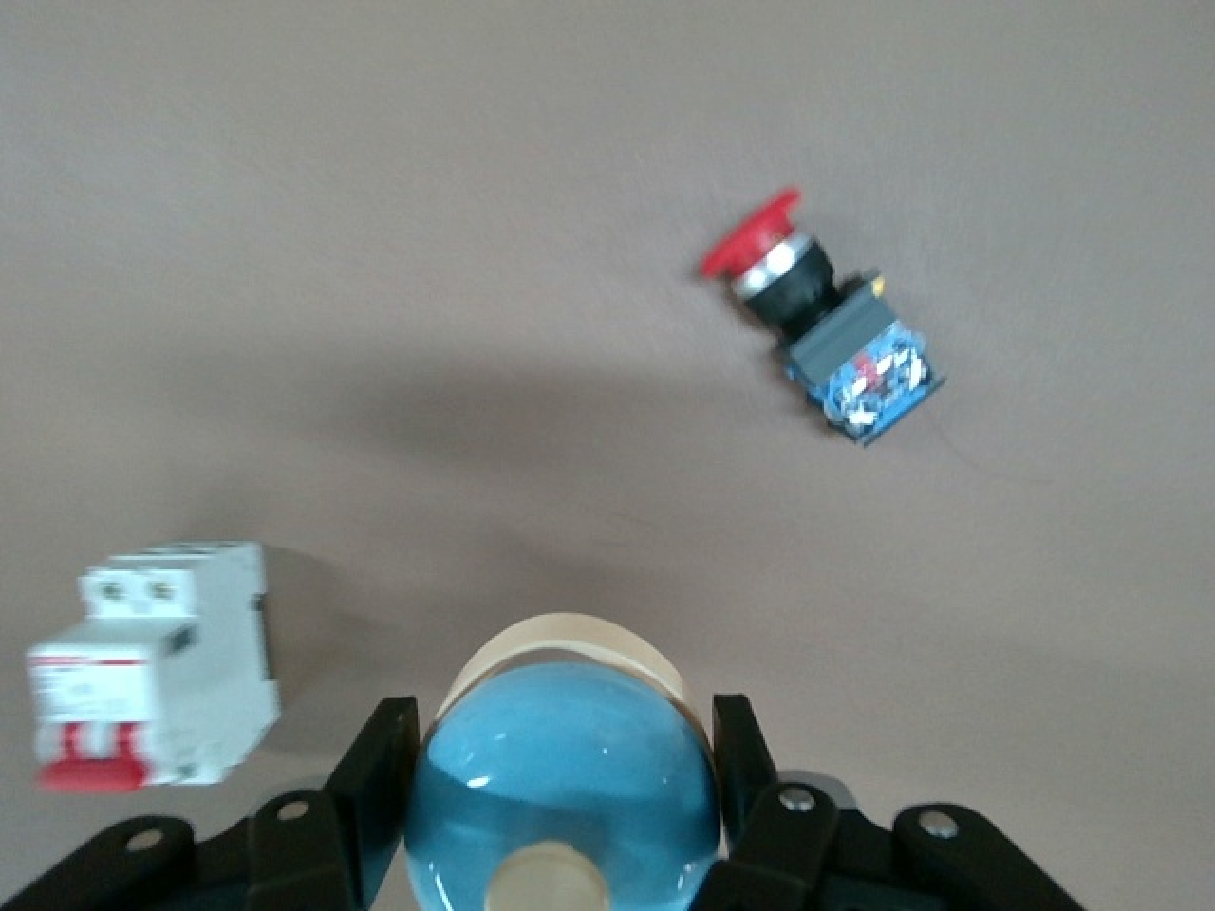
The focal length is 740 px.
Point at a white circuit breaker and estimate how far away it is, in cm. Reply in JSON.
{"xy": [158, 691], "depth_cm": 22.2}
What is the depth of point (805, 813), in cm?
10.8
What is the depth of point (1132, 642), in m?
0.261
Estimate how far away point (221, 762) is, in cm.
25.1
